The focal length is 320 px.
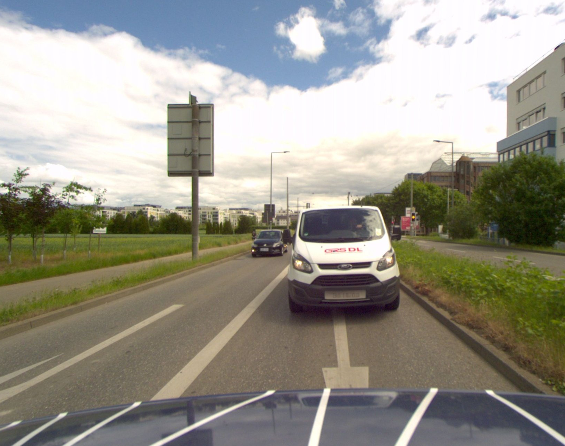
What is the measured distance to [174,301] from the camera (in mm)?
7756

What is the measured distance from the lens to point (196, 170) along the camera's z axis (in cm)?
1559

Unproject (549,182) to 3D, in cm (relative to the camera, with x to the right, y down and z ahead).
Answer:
(1682, -258, 1766)

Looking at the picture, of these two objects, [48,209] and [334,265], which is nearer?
[334,265]

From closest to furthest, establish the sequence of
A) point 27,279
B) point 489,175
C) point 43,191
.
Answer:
1. point 27,279
2. point 489,175
3. point 43,191

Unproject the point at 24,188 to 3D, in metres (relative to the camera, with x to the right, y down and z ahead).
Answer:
(-17.24, -2.26, 24.64)

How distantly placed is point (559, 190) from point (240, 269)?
1775 cm

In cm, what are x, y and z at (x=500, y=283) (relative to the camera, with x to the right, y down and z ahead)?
(385, 107, 502)

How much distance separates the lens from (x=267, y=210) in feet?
122

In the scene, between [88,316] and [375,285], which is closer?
[375,285]

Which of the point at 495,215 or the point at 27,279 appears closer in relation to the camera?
the point at 27,279

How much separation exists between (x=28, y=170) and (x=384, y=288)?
27.7m

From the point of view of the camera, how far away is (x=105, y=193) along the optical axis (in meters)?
23.5

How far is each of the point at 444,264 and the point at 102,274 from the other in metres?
15.7

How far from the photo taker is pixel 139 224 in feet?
258

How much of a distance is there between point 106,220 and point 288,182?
133 ft

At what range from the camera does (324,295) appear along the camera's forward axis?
5046mm

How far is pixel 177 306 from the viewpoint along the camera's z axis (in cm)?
734

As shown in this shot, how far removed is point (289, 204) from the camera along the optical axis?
6076cm

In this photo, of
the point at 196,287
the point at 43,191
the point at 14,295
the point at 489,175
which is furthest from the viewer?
the point at 43,191

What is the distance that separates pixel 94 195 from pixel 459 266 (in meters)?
23.4

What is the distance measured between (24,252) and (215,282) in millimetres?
28700

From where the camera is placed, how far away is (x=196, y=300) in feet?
25.5
